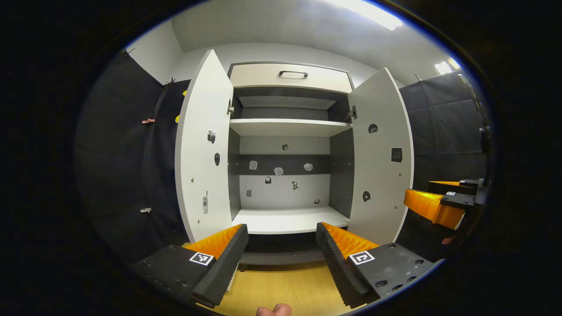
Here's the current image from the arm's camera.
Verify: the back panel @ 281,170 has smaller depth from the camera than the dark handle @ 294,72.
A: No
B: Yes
A: No
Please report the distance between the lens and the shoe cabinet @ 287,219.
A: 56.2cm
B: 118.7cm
A: 56.2cm
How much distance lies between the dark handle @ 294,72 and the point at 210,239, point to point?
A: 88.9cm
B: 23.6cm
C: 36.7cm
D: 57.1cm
D: 57.1cm
